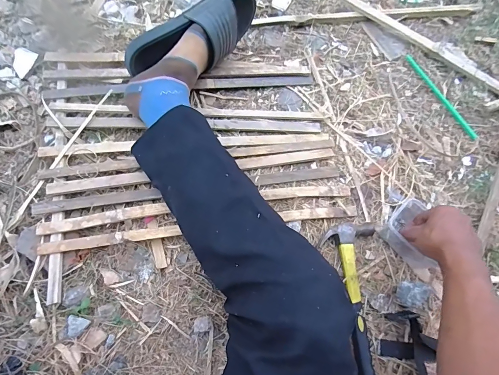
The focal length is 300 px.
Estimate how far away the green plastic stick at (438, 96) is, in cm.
59.8
